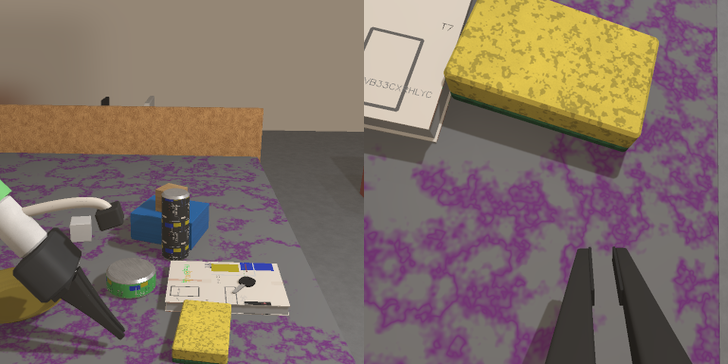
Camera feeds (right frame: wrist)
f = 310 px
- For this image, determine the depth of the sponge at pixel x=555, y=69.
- Approximately 17.5 cm.
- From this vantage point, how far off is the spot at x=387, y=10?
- Approximately 18.3 cm.
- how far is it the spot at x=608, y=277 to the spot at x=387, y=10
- Approximately 19.8 cm.
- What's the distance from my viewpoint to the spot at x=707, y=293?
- Approximately 17.2 cm.
